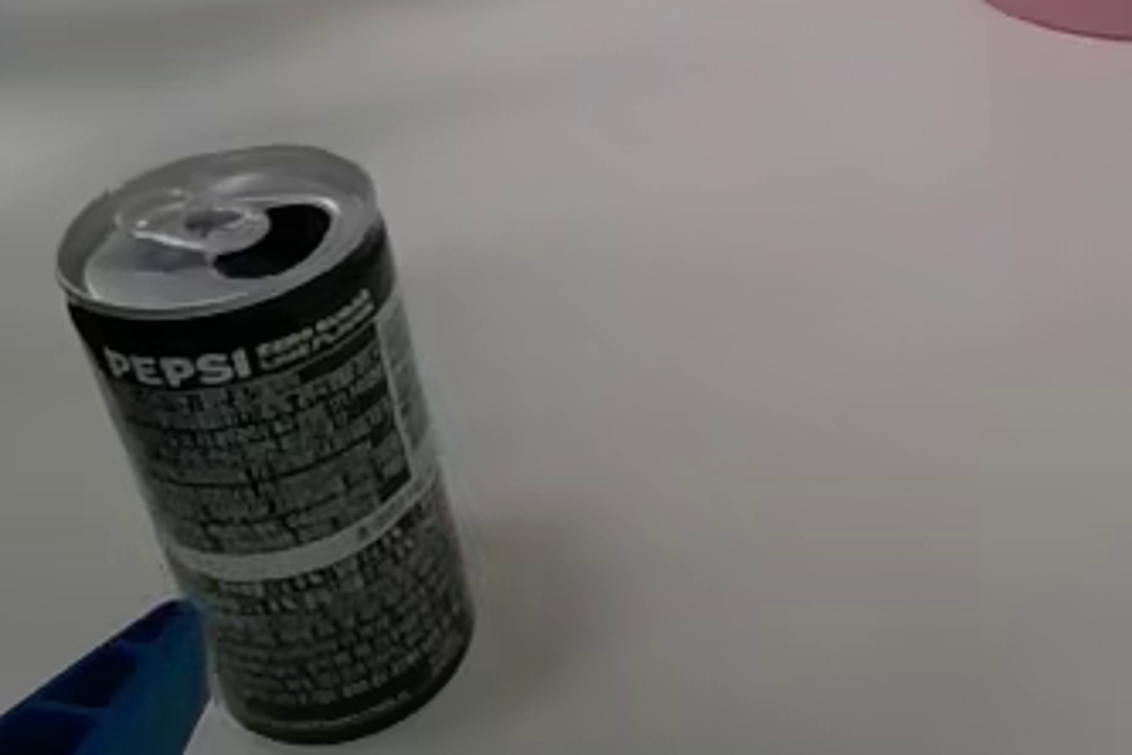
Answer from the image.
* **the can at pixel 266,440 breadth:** 0.05 m
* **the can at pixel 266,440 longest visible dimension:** 0.11 m
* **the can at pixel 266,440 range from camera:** 0.21 m
